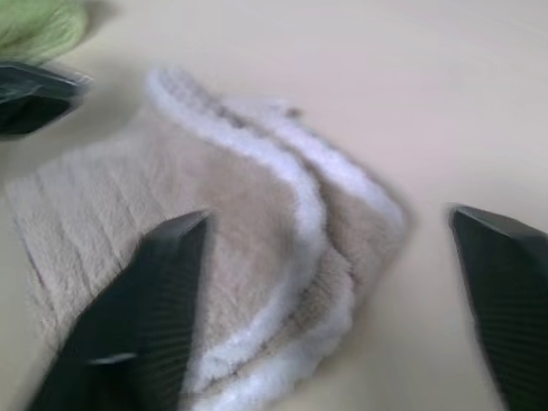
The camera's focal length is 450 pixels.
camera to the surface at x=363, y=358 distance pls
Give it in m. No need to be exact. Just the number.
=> 0.14
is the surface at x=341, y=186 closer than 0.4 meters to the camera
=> Yes.
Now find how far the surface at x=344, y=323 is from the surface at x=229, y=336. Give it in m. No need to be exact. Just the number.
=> 0.04
